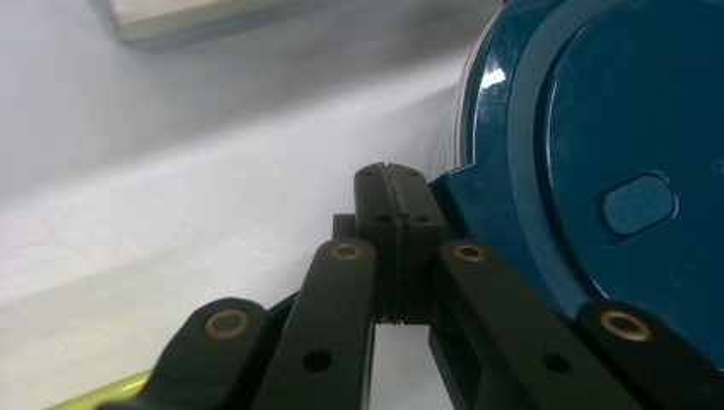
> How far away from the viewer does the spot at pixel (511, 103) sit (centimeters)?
Approximately 10.1 centimeters.
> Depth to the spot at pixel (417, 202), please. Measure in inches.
It's about 3.6 inches away.
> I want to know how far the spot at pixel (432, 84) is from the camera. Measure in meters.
0.168 meters.
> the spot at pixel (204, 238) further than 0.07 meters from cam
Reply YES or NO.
YES.
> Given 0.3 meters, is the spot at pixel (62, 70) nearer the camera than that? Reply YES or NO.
YES.
